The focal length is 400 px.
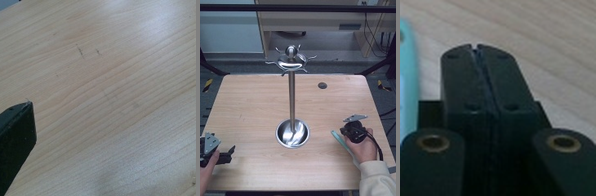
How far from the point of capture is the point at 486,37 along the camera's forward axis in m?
0.147

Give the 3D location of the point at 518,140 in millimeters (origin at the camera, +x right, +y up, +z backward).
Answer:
(4, -8, -81)

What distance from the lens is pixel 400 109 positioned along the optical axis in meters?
0.129

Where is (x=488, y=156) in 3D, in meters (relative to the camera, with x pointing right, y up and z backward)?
(-0.002, -0.011, -0.081)

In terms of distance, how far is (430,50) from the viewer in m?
0.141

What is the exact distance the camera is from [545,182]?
0.228ft

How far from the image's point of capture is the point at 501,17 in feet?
0.492

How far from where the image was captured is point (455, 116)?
8.0 cm

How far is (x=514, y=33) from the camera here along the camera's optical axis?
149mm

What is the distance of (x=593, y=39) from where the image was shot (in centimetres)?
15.4

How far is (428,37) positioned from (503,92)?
0.215 feet

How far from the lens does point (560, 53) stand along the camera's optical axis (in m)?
0.150

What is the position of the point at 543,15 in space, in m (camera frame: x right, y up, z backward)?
(0.017, 0.032, -0.153)
